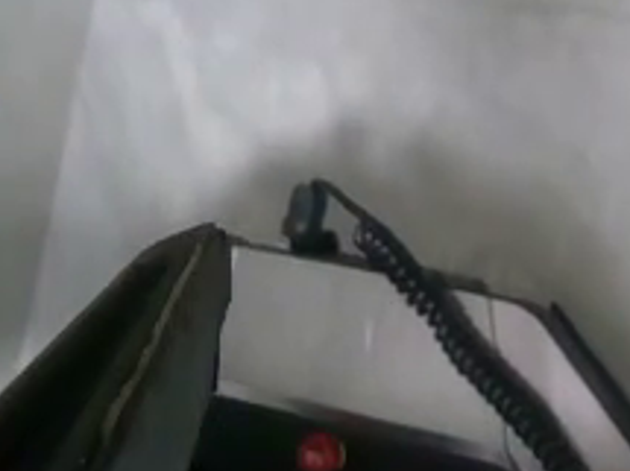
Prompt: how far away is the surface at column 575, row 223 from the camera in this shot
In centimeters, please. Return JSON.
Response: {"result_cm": 77.7}

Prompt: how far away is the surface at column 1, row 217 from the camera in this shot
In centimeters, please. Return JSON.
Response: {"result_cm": 96.1}

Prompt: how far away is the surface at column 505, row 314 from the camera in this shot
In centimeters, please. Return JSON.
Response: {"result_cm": 54.4}

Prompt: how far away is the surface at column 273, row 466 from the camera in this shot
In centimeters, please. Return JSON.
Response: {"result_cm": 59.6}

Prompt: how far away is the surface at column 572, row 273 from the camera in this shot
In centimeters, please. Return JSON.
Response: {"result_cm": 77.4}

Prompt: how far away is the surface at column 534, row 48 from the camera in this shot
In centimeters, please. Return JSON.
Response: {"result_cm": 80.7}

